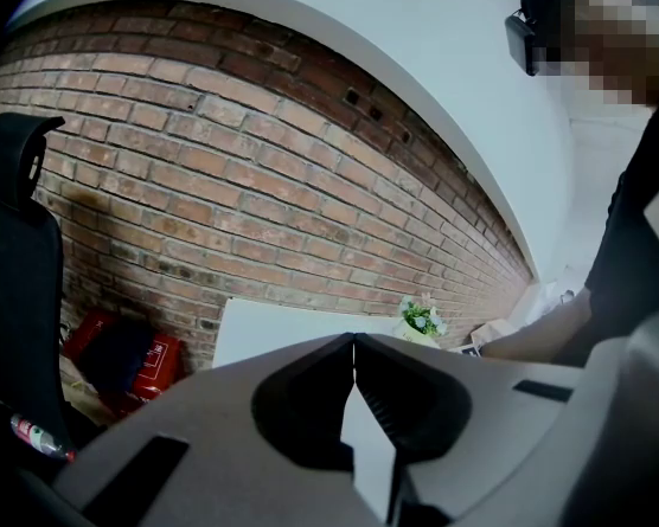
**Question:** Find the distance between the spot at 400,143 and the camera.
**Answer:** about 43.3 centimeters

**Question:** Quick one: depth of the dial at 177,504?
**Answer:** dial not visible

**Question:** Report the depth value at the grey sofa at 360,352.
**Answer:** not in this picture

